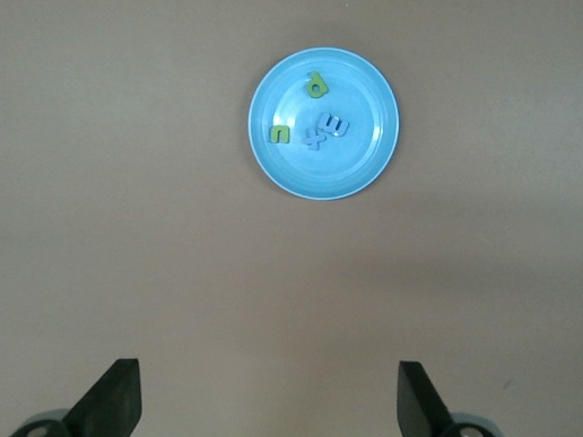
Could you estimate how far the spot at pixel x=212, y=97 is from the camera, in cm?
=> 60.7 centimetres
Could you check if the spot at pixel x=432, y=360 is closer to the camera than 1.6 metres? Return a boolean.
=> true
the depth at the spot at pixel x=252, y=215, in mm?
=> 632 millimetres
